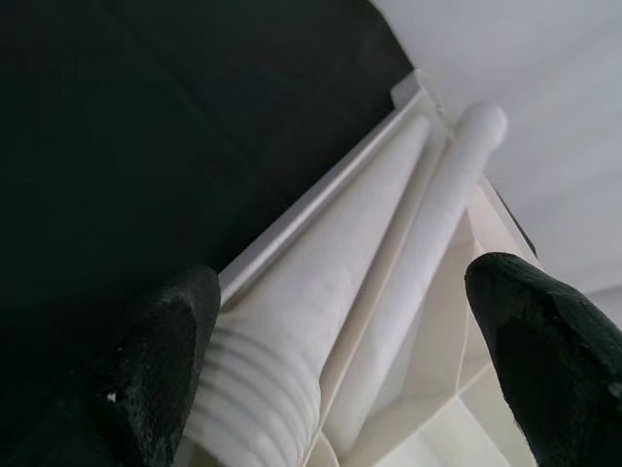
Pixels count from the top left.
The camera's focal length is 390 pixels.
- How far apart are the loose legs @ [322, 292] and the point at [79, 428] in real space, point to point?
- approx. 0.099 m
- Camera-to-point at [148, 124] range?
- approx. 0.187 m
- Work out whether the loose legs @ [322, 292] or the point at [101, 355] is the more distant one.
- the loose legs @ [322, 292]
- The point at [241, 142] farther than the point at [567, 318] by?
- approx. 0.169 m
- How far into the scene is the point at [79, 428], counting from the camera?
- approx. 0.055 m
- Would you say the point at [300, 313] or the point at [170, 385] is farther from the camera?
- the point at [300, 313]
